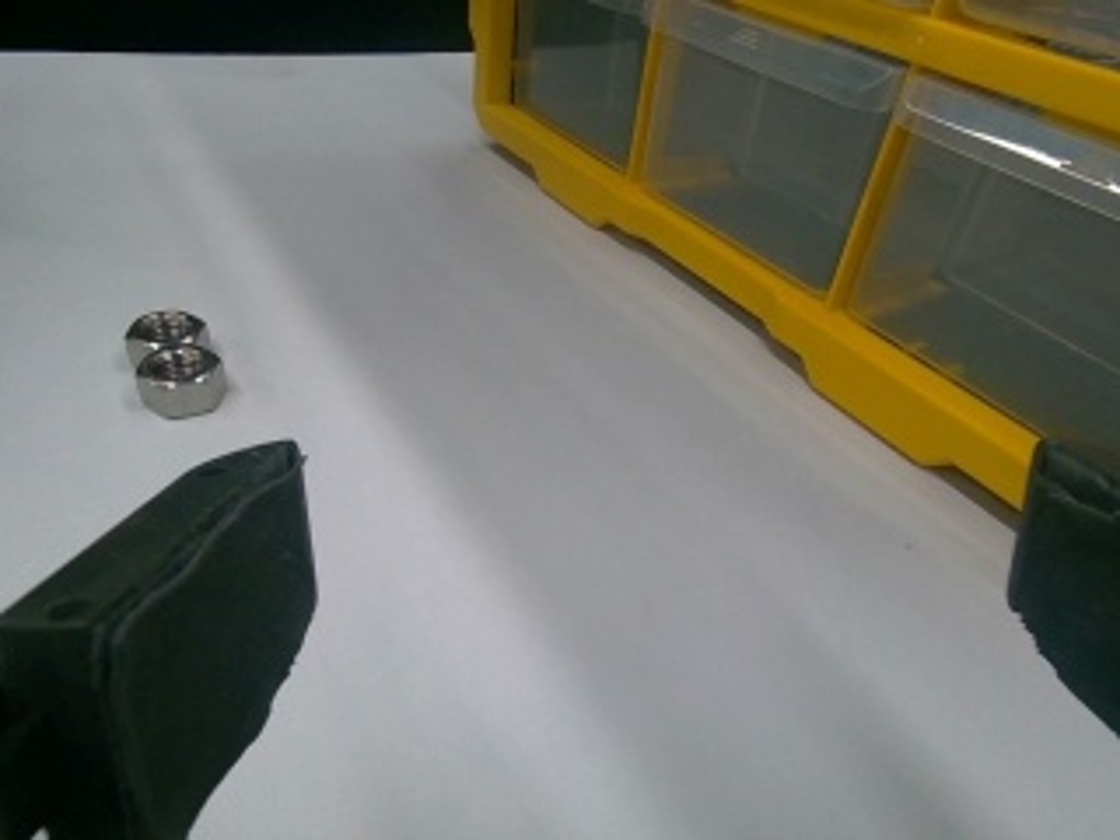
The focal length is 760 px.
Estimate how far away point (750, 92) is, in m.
0.277
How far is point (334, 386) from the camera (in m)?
0.244
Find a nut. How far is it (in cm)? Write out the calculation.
Position in the image: (180, 372)
Edges: (182, 348), (182, 418)
Span in pixels = 418 − 348 = 70 px
Actual span ≈ 2.1 cm
Depth = focal length × actual span ÷ span in pixels = 760 × 2.1 ÷ 70 = 22.8 cm
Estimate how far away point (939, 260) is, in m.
0.236
